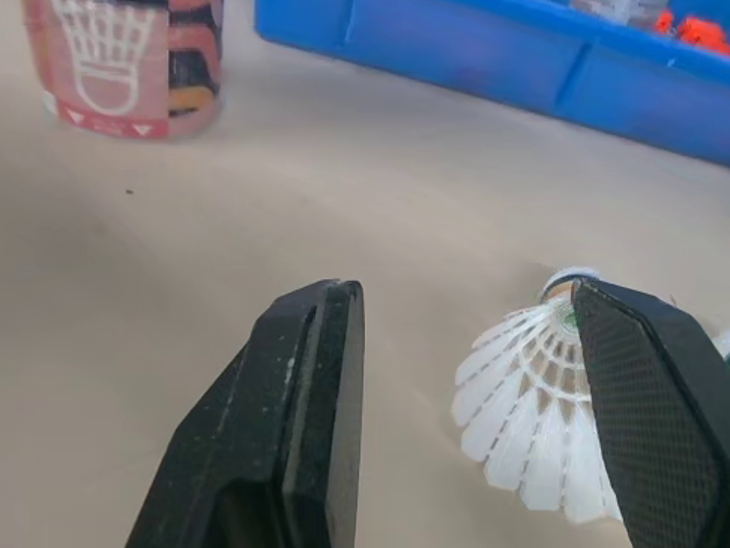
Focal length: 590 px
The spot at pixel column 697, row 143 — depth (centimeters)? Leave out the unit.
32.2
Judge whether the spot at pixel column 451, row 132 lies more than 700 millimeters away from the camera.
Nope.
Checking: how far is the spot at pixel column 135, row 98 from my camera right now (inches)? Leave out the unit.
8.6
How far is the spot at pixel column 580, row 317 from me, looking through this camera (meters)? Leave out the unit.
0.100
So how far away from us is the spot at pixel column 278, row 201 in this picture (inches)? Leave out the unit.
8.7
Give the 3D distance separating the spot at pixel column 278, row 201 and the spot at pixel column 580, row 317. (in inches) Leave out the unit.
5.7
